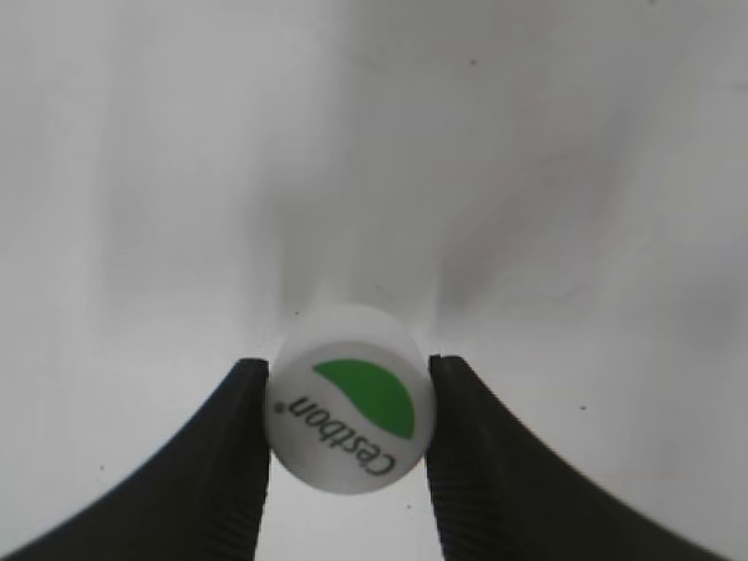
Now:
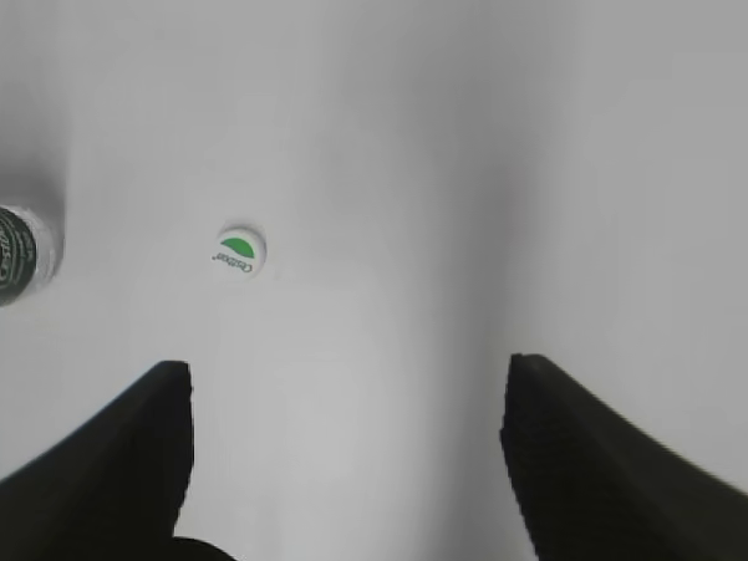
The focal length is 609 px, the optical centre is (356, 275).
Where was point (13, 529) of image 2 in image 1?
on the gripper
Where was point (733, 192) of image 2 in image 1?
out of view
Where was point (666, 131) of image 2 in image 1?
out of view
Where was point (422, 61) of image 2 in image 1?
out of view
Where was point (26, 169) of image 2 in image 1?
out of view
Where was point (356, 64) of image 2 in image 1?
out of view
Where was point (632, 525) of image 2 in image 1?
on the gripper
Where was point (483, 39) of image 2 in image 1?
out of view
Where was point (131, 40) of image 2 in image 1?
out of view
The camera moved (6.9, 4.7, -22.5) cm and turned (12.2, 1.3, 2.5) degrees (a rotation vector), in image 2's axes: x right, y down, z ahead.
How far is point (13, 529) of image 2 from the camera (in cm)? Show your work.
Match in image 1: it moves with the camera, so can't triangulate
Depth by eye ≈ 6.8 cm
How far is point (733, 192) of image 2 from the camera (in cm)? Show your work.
Match in image 1: out of view, so can't triangulate
Depth by eye ≈ 34.8 cm
